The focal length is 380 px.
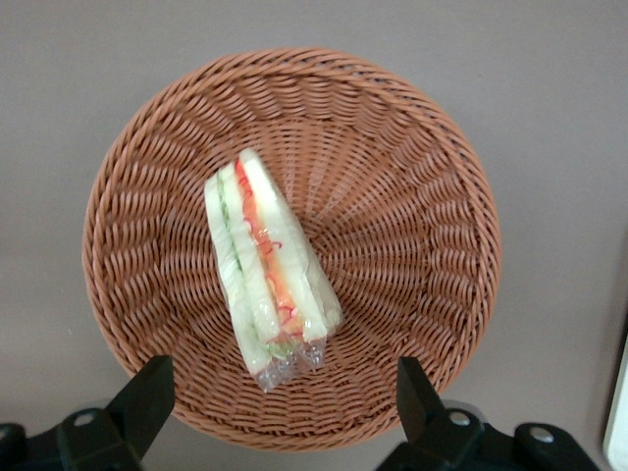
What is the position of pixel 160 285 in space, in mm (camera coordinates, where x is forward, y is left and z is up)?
(309, 127, -36)

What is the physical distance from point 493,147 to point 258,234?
0.204 meters

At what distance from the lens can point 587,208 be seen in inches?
12.49

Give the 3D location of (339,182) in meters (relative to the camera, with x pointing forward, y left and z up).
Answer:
(0.293, -0.017, 0.045)

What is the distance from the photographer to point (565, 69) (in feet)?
0.967

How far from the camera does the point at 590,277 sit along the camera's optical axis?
12.98 inches

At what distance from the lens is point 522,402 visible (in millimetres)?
352

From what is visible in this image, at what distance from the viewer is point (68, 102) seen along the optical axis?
0.293 m

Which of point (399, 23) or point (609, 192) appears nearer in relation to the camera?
point (399, 23)

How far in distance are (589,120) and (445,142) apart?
0.494 feet

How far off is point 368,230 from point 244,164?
0.107 meters

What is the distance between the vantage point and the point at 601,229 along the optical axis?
0.321 meters

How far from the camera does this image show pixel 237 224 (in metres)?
0.243

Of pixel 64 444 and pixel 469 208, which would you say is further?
pixel 469 208

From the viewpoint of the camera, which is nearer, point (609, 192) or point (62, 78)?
point (62, 78)

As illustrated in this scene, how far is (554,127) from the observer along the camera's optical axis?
0.995ft

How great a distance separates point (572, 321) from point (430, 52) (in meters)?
0.263

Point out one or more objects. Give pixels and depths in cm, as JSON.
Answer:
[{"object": "sandwich", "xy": [266, 268], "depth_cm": 22.1}]
